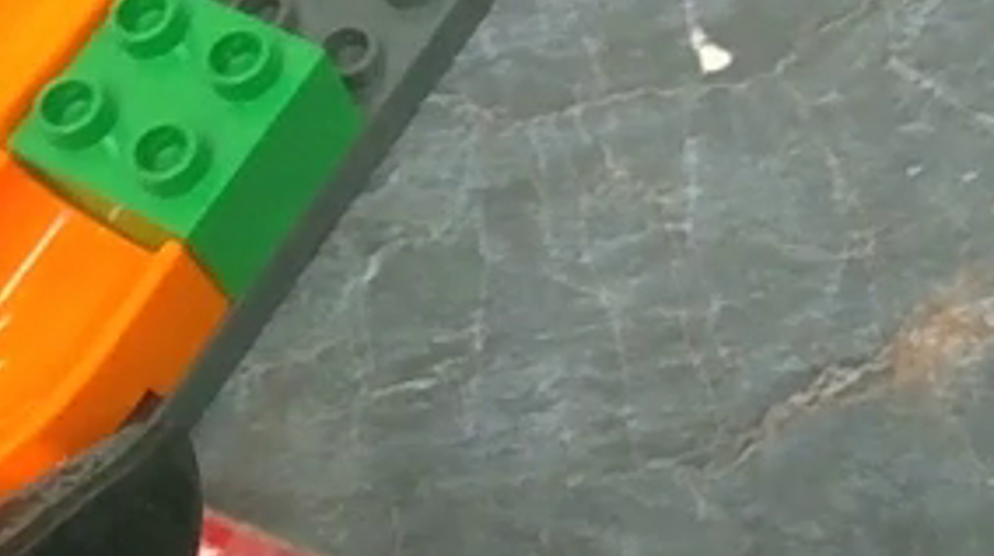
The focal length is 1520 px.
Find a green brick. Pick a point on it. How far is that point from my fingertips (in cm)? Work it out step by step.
Where the fingertips would meet: pixel (627, 460), depth: about 14.9 cm
Green brick: pixel (183, 134), depth: about 19.2 cm
Forward = object depth - fingertip depth = 19.2 - 14.9 = 4.3 cm
Right of the fingertips: about -5.7 cm
Down from the fingertips: about -3.6 cm
Distance = sqrt(forward^2 + right^2 + down^2) = sqrt(4.3^2 + (-5.7)^2 + (-3.6)^2) = 8.0 cm
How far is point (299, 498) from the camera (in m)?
0.20
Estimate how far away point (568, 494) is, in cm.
19.9
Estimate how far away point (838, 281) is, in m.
0.21
